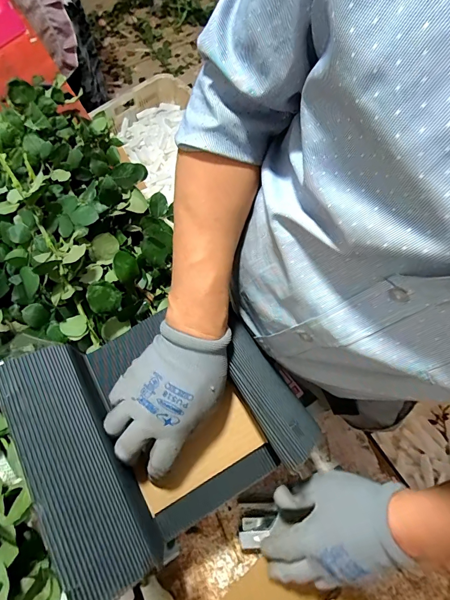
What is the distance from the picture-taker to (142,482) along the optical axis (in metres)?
0.38

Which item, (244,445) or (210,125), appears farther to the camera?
(244,445)

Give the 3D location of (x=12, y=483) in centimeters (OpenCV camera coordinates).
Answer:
(-25.8, 21.8, 42.3)

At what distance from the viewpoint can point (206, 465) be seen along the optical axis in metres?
0.38

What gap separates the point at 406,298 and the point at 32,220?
1.477 feet

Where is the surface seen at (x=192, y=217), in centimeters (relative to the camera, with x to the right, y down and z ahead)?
(-3.2, -8.0, 32.3)

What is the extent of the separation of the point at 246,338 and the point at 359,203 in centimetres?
22.2

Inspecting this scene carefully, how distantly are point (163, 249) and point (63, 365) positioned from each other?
177 millimetres

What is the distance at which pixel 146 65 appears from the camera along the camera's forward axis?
2.04 metres

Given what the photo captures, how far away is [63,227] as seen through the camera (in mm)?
453

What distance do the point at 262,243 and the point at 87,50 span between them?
1433mm

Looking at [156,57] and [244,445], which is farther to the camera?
[156,57]

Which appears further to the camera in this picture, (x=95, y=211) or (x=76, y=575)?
(x=95, y=211)

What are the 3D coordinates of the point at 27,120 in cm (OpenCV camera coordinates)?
(-32.8, -29.7, 52.2)

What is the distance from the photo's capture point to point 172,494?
37.4cm

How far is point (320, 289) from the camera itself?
0.27 m

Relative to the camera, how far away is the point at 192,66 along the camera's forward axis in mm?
2040

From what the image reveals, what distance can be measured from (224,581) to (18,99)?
771 millimetres

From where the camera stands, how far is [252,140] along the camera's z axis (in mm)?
300

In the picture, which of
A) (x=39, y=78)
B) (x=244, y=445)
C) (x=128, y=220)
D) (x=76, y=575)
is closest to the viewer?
(x=76, y=575)

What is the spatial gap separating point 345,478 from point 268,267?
227 mm

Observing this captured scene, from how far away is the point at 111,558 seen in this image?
292 millimetres

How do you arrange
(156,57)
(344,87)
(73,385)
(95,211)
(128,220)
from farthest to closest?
(156,57) → (128,220) → (95,211) → (73,385) → (344,87)
